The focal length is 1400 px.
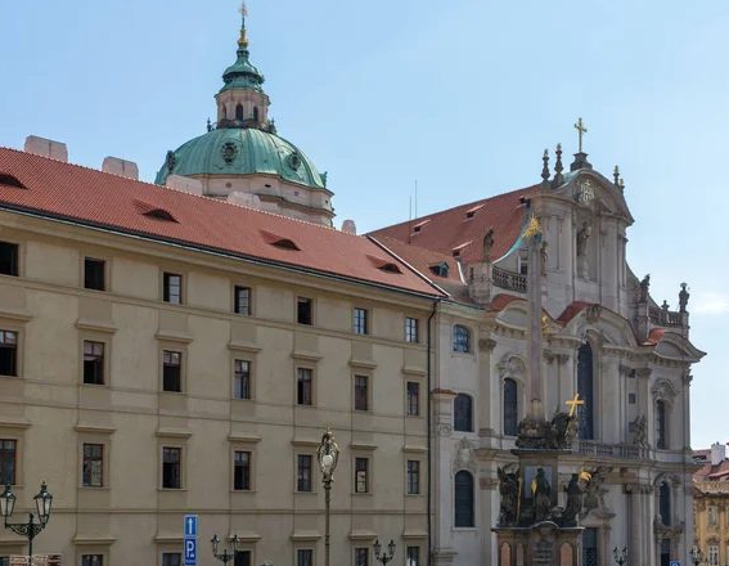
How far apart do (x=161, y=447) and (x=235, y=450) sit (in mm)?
3518

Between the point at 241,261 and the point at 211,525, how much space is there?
9.53 meters

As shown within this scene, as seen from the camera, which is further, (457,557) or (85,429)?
(457,557)

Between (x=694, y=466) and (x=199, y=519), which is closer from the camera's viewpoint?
(x=199, y=519)

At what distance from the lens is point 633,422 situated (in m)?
72.9

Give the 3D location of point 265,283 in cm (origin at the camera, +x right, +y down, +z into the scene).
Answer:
(-371, 2, 5236)

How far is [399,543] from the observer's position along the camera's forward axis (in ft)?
186

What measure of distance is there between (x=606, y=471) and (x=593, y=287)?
9553mm

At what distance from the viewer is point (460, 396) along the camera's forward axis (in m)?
62.0

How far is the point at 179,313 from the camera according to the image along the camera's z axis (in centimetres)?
4900

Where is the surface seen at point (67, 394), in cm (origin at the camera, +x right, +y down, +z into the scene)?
(-960, 359, 4513)

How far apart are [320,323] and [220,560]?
10455mm

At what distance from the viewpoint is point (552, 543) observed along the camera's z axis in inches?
1826

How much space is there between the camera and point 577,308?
226ft

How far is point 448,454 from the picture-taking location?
198 feet

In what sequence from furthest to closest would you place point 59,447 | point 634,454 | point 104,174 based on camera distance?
point 634,454, point 104,174, point 59,447

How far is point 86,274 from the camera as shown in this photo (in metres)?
46.4

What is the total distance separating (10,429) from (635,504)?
38.5 m

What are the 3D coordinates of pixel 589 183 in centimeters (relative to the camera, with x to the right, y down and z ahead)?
(1169, -518, 7246)

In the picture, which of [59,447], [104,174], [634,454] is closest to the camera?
[59,447]

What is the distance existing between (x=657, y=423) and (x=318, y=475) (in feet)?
93.8

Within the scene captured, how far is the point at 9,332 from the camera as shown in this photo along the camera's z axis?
43.8 meters

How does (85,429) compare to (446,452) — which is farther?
(446,452)
